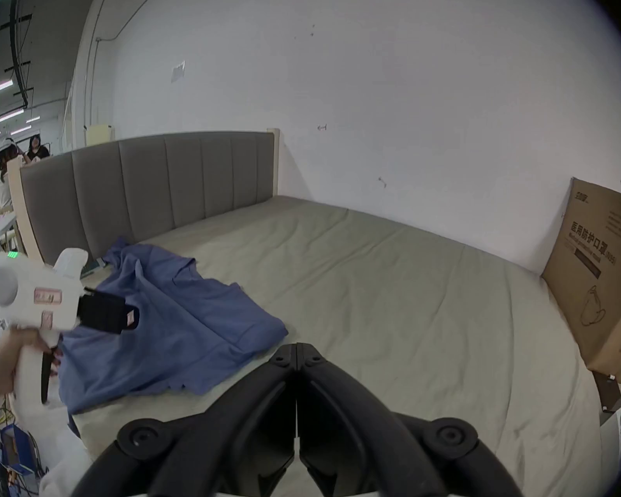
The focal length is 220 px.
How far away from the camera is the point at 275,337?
33.8 cm

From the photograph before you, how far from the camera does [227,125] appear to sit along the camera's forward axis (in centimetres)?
125.5

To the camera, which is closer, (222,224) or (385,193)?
(222,224)

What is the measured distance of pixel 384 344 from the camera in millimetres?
351

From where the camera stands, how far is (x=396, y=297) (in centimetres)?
47.8

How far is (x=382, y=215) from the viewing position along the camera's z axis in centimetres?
103.4

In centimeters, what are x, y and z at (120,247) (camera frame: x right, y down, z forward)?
(-58.8, -1.0, 51.6)

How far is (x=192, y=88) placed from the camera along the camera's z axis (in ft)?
4.161

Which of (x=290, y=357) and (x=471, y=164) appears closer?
(x=290, y=357)

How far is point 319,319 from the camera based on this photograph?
1.303 ft

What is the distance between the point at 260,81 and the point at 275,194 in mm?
703

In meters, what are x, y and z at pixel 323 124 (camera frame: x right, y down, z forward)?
(0.072, -0.615, 0.990)

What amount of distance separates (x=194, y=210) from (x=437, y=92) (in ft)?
3.692

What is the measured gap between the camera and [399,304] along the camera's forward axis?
454mm

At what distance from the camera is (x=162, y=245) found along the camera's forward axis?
593 mm

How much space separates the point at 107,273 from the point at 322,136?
3.459ft

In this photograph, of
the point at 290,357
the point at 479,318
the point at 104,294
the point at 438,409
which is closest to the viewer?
the point at 290,357

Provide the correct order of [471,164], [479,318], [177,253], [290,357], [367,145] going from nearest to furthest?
1. [290,357]
2. [479,318]
3. [177,253]
4. [471,164]
5. [367,145]

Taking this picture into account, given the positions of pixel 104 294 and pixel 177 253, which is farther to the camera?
pixel 177 253

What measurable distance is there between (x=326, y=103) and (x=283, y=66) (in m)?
0.356

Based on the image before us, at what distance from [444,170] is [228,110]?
130.8cm

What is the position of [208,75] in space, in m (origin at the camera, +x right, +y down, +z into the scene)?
(-0.701, -1.259, 1.161)

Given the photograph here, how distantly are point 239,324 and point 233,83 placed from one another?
4.774 feet
